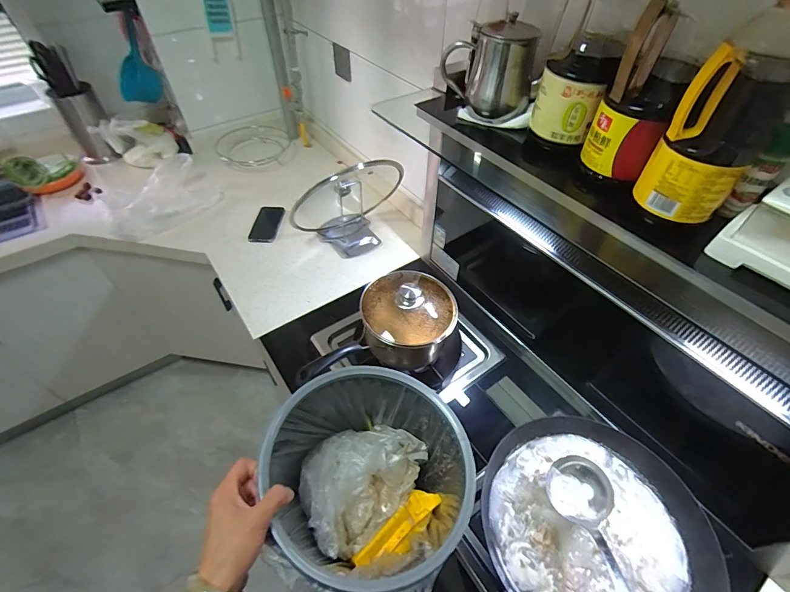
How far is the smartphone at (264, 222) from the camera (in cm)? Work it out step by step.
Opposite edges: (273, 206), (259, 243)
Real size across the view: about 11.9 cm
Apparent size = sqrt((273 - 259)^2 + (243 - 206)^2) = 40 px
Focal length: about 380 px
Distance from the camera = focal length * real size / apparent size = 380 * 11.9 / 40 = 113.0 cm
